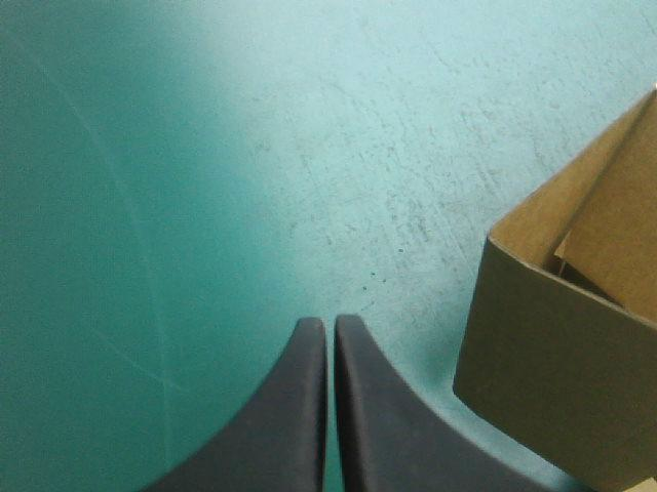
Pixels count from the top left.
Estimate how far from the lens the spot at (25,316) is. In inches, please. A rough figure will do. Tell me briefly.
Its depth is about 17 inches.
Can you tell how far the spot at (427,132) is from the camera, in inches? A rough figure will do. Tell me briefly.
About 18 inches.
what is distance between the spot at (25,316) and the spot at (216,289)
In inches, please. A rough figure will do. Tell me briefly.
Looks like 6 inches.
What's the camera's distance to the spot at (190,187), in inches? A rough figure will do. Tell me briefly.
About 18 inches.
